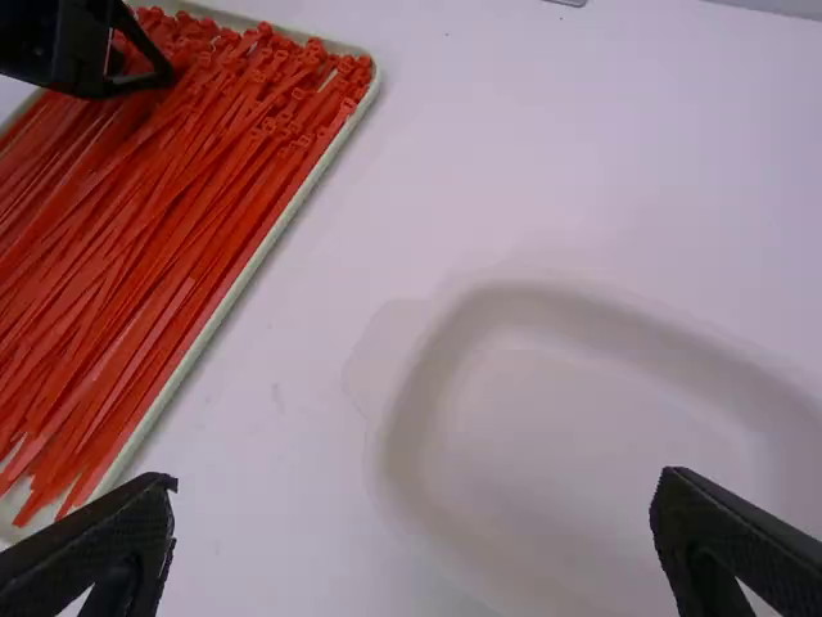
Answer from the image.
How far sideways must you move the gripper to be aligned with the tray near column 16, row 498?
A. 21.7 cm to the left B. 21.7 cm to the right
A

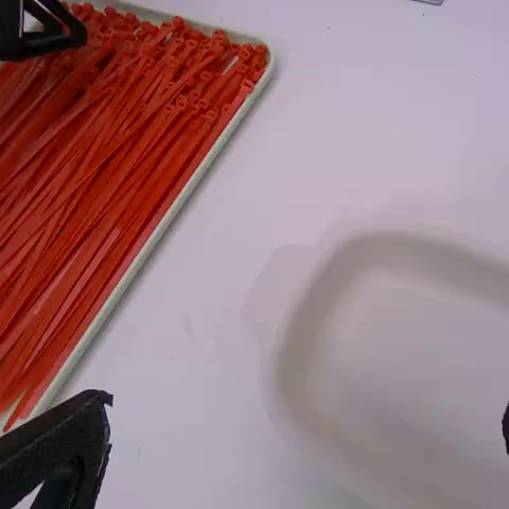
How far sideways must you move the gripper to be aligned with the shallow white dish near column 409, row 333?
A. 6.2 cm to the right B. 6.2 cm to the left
A

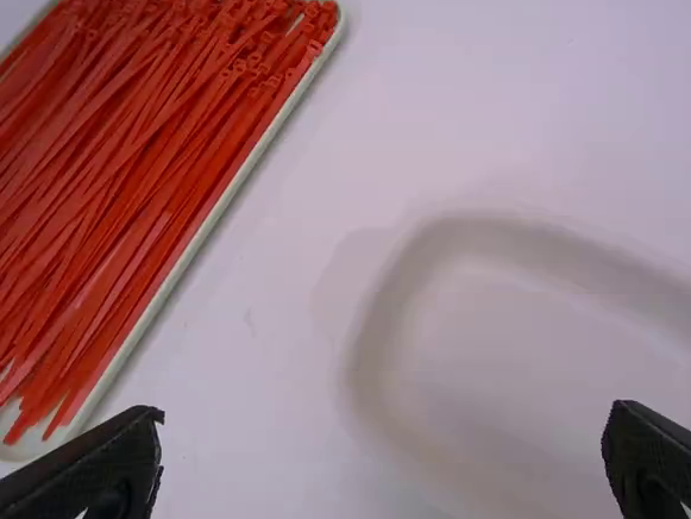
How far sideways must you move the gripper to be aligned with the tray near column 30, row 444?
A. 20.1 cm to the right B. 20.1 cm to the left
B

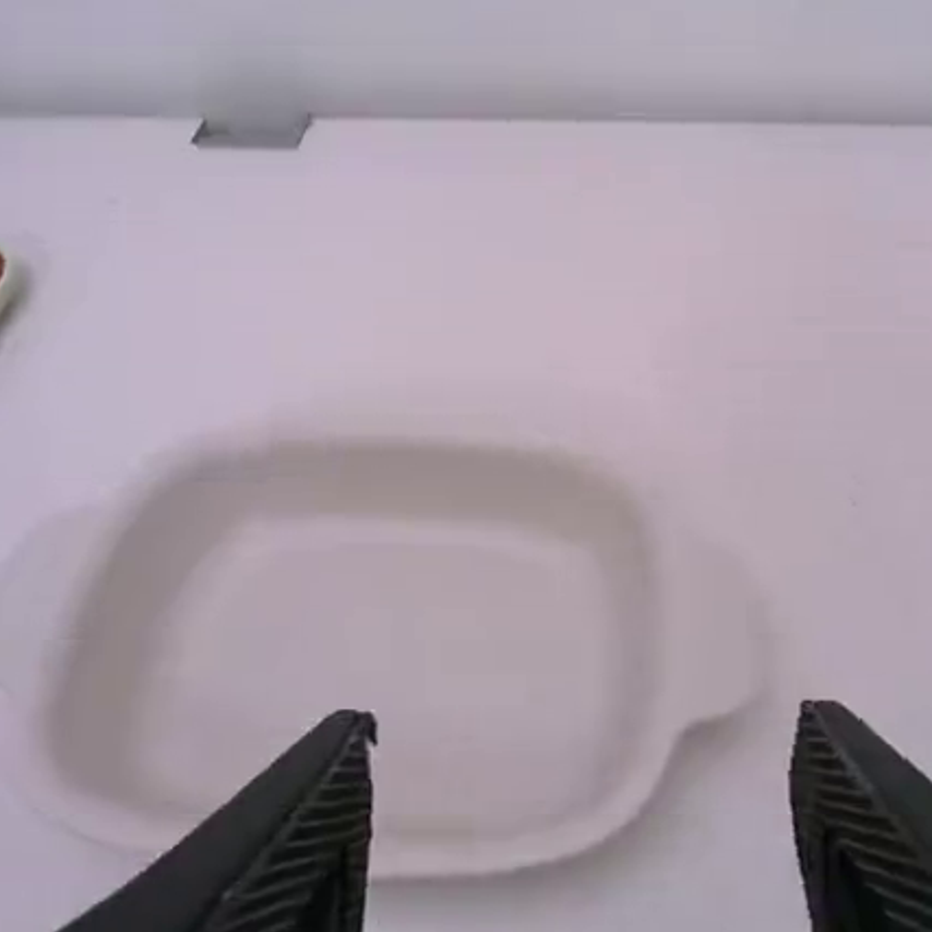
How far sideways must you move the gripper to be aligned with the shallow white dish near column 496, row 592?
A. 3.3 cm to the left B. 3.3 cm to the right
A

